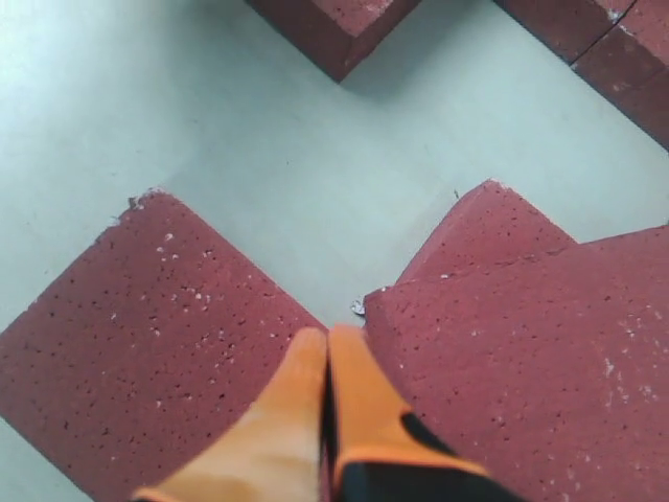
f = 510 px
straight-line distance the point at (205, 227) to the point at (75, 451) (metres):
0.110
the point at (118, 395) observed depth (metres):
0.227
est. distance the point at (369, 91) to the point at (271, 329) (metres):
0.165
distance camera to the point at (205, 227) (metres):
0.247
Euclidean the point at (118, 395)–the point at (431, 302) (metres):
0.141
the point at (210, 172) distance to camera (metres):
0.303
